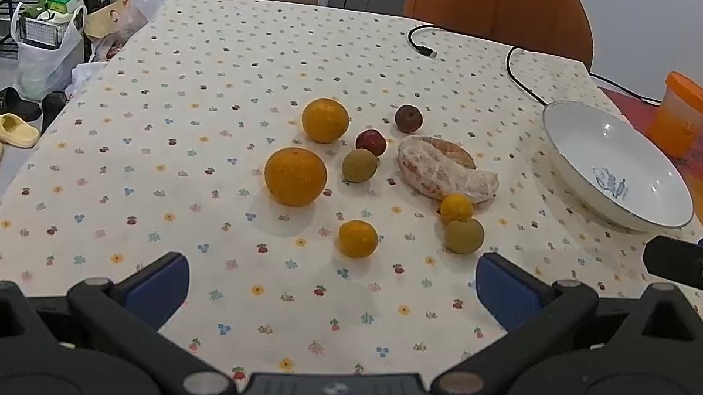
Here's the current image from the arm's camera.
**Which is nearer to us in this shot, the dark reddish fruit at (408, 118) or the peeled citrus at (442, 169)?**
Closer: the peeled citrus

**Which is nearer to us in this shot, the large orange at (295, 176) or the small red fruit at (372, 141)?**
Closer: the large orange

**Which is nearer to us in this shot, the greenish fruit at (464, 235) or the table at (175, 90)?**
Closer: the greenish fruit

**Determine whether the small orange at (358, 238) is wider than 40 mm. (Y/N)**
N

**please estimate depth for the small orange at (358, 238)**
I'd estimate 0.273 m.

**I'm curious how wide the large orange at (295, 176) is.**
0.044 m

